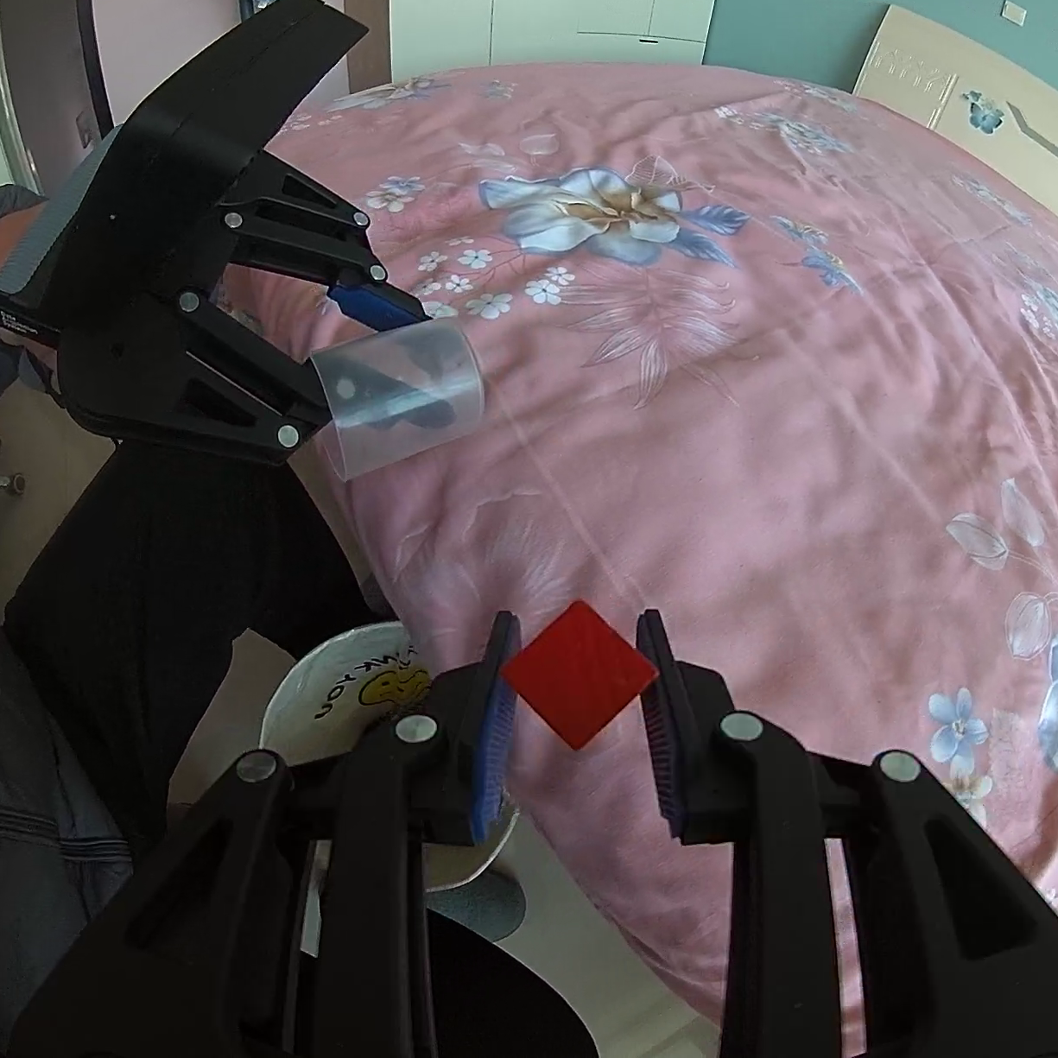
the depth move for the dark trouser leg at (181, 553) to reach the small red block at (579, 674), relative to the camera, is closer
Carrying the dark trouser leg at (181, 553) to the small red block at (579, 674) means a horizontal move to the right in the frame.
